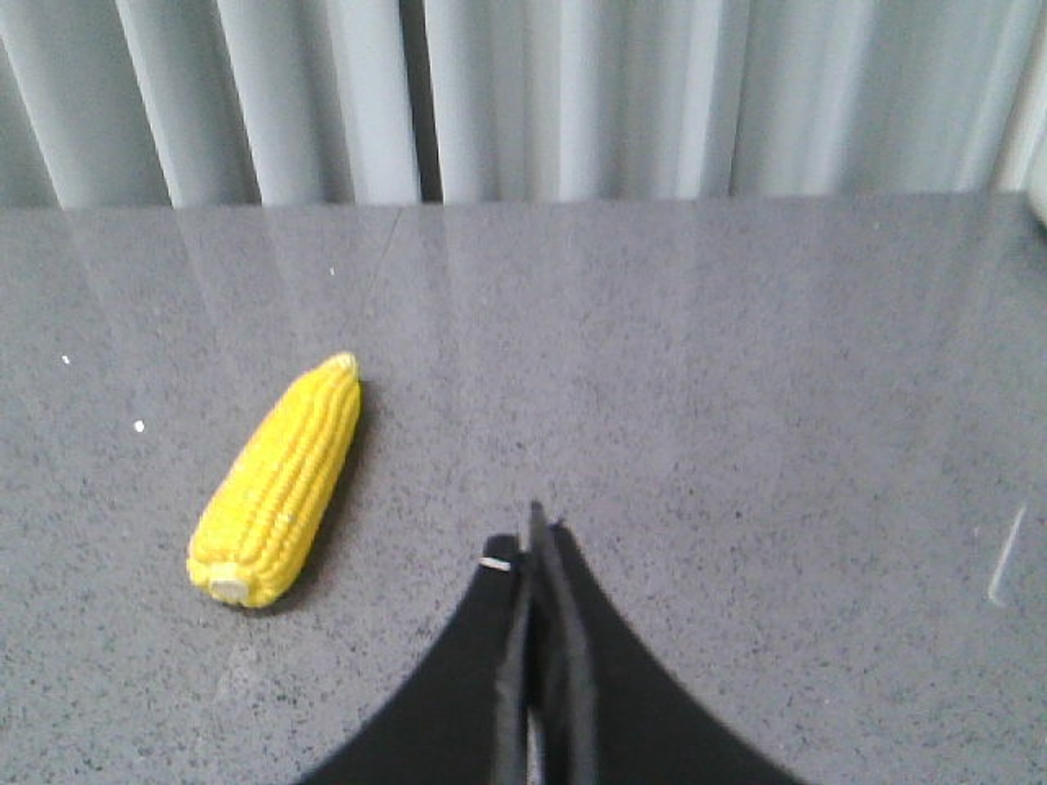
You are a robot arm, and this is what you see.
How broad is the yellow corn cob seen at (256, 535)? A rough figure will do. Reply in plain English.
The yellow corn cob seen at (256, 535): about 5 cm.
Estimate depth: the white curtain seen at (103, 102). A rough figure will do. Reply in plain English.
I'd estimate 73 cm.
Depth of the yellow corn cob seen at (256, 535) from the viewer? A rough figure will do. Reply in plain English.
The yellow corn cob seen at (256, 535) sits about 35 cm away.
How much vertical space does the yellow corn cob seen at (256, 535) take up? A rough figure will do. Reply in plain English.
It stands 5 cm high.
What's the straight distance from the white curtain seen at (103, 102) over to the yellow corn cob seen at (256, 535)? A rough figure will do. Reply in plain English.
Just about 56 cm.
